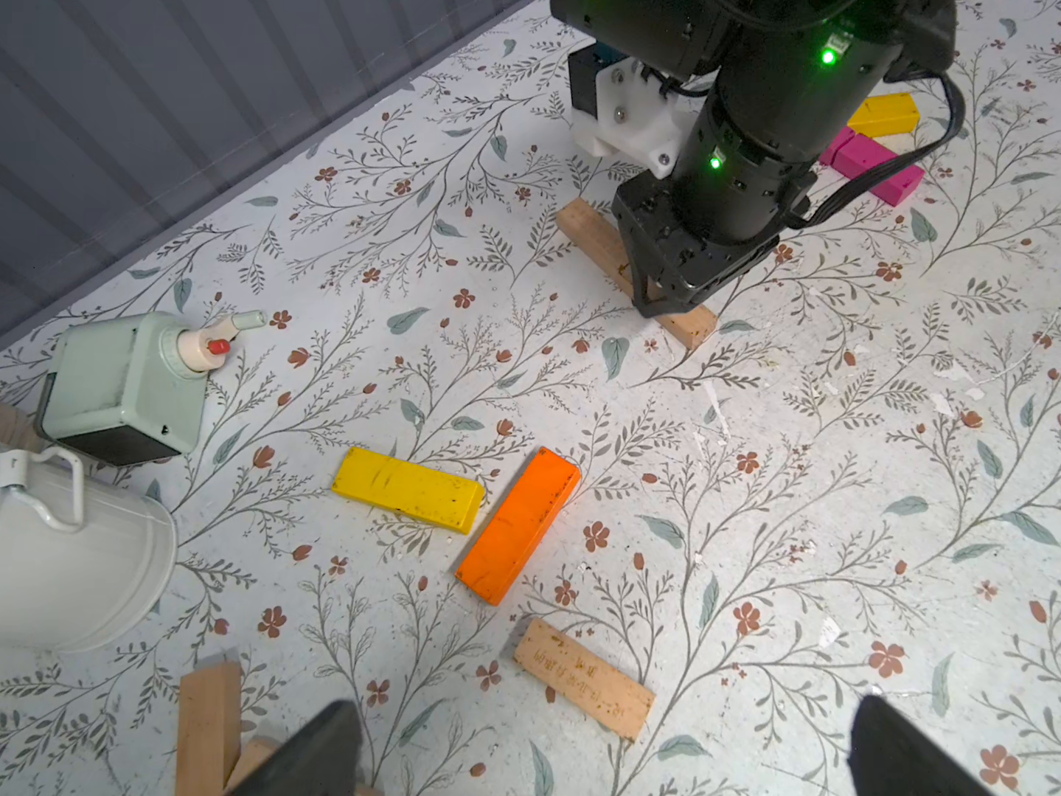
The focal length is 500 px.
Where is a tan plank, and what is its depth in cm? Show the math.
Position in the image: (613, 698)
Edges: (523, 638), (645, 720)
Span in pixels = sqrt((645 - 523)^2 + (720 - 638)^2) = 147 px
Physical span ≈ 7.3 cm
Distance from the camera = focal length * physical span / span in pixels = 500 * 7.3 / 147 = 24.8 cm
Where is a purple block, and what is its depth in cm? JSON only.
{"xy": [860, 152], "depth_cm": 38.3}
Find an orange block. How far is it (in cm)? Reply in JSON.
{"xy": [515, 530], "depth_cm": 28.9}
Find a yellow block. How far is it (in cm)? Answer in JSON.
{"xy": [377, 481], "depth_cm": 30.5}
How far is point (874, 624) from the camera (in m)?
0.270
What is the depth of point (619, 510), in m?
0.303
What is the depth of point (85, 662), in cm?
29.0
